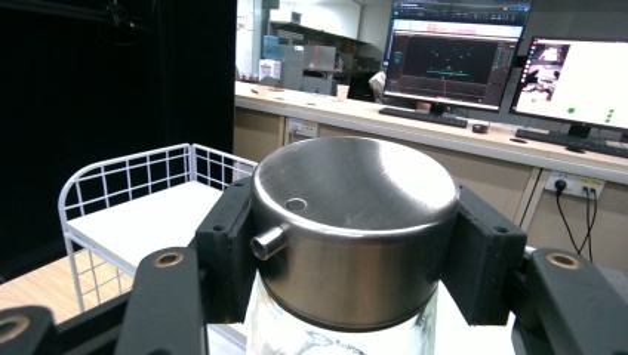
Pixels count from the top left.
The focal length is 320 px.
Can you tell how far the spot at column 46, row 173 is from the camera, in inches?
47 inches.
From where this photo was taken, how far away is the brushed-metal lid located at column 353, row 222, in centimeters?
7 centimeters.
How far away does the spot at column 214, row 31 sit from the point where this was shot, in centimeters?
126 centimeters.
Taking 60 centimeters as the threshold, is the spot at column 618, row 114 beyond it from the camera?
Yes.
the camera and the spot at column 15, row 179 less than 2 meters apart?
Yes.
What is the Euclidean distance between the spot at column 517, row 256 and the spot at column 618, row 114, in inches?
74 inches.
